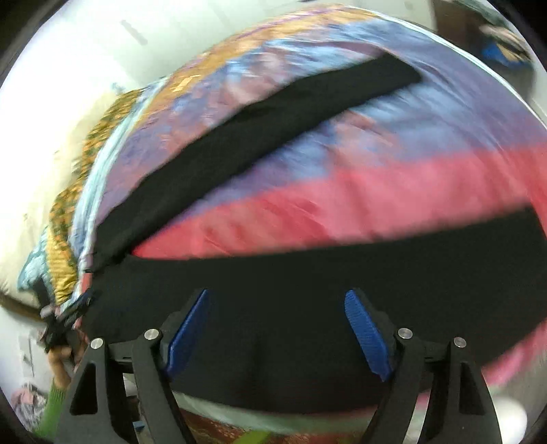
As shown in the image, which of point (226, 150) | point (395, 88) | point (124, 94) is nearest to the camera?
point (395, 88)

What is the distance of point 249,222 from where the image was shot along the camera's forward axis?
0.807 feet

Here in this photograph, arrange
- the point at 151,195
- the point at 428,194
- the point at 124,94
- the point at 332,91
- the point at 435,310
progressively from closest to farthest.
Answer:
the point at 435,310 → the point at 428,194 → the point at 332,91 → the point at 151,195 → the point at 124,94

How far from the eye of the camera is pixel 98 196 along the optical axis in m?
0.647

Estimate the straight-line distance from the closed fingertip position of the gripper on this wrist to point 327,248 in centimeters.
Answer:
7.9

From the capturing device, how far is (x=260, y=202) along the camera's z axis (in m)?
0.248

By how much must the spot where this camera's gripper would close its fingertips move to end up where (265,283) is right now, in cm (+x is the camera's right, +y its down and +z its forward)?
(-1.2, 1.2, 7.2)

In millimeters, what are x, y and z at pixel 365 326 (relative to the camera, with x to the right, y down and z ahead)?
(39, 41, 80)

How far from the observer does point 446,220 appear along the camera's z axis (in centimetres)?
14.6

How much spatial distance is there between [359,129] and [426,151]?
0.284 ft

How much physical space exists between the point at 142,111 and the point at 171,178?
3.267 feet

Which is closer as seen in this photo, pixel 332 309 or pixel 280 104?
pixel 332 309

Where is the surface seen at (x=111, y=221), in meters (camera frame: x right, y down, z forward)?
(-0.478, -0.035, 0.468)

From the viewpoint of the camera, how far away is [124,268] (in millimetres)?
347

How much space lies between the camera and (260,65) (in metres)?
0.408

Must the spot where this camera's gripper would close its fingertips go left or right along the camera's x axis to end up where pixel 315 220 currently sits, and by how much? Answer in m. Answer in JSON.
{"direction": "right", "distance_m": 0.037}

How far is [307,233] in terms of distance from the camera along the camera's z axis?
206 mm

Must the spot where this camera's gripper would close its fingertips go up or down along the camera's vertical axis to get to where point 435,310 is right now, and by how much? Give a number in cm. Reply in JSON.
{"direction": "down", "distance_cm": 2.4}

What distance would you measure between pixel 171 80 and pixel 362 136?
1296mm

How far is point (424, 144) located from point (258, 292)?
24.0 cm

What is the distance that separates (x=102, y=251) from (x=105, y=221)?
5.37 inches

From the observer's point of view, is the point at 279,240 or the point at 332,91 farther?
the point at 332,91

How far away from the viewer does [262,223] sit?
0.237 m

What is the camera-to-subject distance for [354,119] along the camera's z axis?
0.227 meters

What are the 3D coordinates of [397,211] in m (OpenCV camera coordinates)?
(0.110, -0.020, 0.171)

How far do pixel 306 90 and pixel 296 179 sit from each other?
0.613ft

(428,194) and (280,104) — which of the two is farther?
(280,104)
